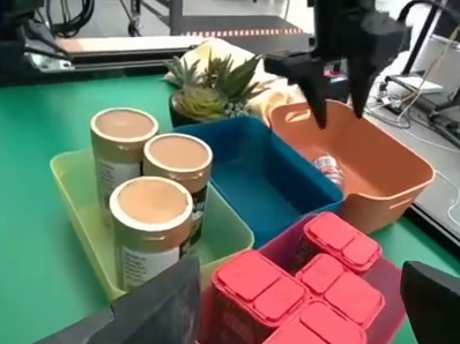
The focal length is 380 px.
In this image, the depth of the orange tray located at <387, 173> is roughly 52 centimetres.
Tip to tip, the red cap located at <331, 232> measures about 7 centimetres.
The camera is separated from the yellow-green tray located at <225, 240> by 37 centimetres.
